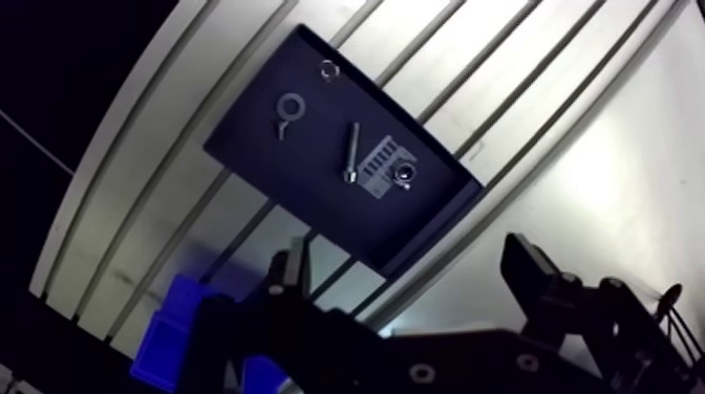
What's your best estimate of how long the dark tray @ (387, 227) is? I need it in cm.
21.4 centimeters
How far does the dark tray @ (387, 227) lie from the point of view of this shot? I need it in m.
0.379 meters
